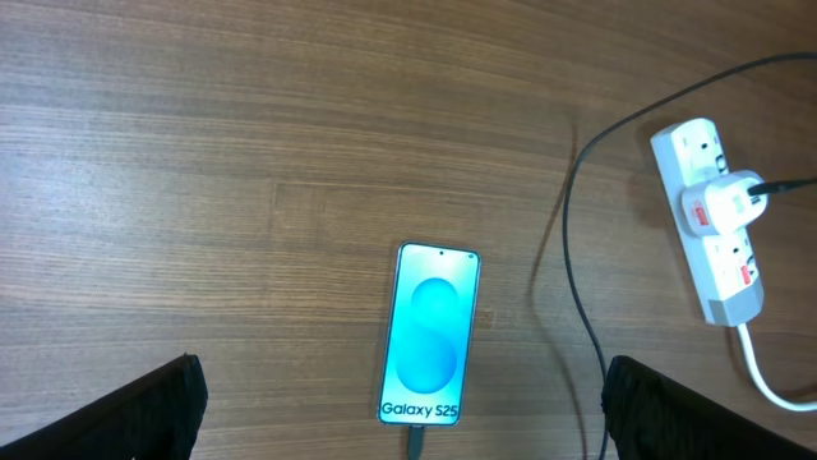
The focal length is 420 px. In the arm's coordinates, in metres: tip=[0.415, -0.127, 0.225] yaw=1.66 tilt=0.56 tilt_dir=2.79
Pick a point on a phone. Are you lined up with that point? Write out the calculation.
Phone: pixel (438, 270)
Spot straight below the gripper: (329, 286)
Gap right in the picture: about 0.088 m
Gap up in the picture: about 0.013 m
Picture right, in the arm's axes = (cos(yaw), sin(yaw)) = (cos(1.66), sin(1.66)) = (-0.089, 0.996)
Picture up, in the arm's axes = (-sin(yaw), cos(yaw)) = (-0.996, -0.089)
Move = gap right * picture right + gap up * picture up = 0.088 * (-0.089, 0.996) + 0.013 * (-0.996, -0.089) = (-0.021, 0.086) m
New position = tip + move = (0.415, -0.127) + (-0.021, 0.086) = (0.394, -0.041) m
Length of the move = sqrt((-0.021)^2 + 0.086^2) = 0.089 m
Lined up (within 0.02 m)? 0.089 >= 0.02, so no
